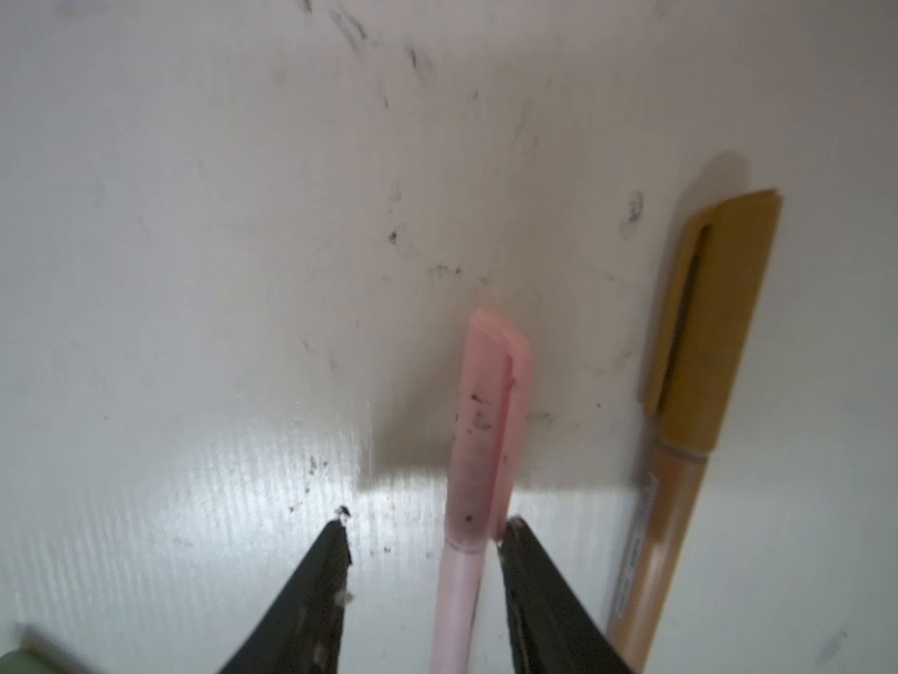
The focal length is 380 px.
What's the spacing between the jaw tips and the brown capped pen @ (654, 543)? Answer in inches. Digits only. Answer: 2.5
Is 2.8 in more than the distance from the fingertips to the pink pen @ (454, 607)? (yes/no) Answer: yes
